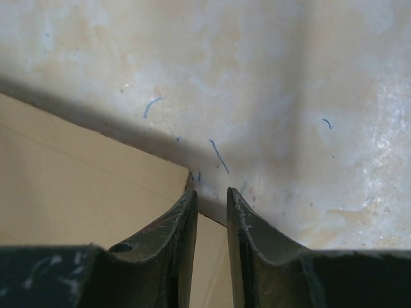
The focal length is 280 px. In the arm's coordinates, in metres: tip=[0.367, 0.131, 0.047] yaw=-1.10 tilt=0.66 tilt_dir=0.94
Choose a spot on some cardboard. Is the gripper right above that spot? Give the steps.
Cardboard: pixel (75, 179)
Going straight down, the gripper lands at: (228, 174)
Error right in the picture ~ -0.120 m
Error up in the picture ~ -0.016 m
Picture right, in the arm's axes = (cos(yaw), sin(yaw)) = (cos(-1.10), sin(-1.10)) = (0.454, -0.891)
Picture up, in the arm's axes = (-sin(yaw), cos(yaw)) = (0.891, 0.454)
Move = error right * picture right + error up * picture up = -0.120 * (0.454, -0.891) + (-0.016) * (0.891, 0.454) = (-0.069, 0.100) m
Target = tip + move = (0.367, 0.131) + (-0.069, 0.100) = (0.298, 0.231) m
Distance to move = sqrt((-0.069)**2 + 0.100**2) = 0.121 m
Lined up (within 0.02 m)? 0.121 >= 0.02, so no
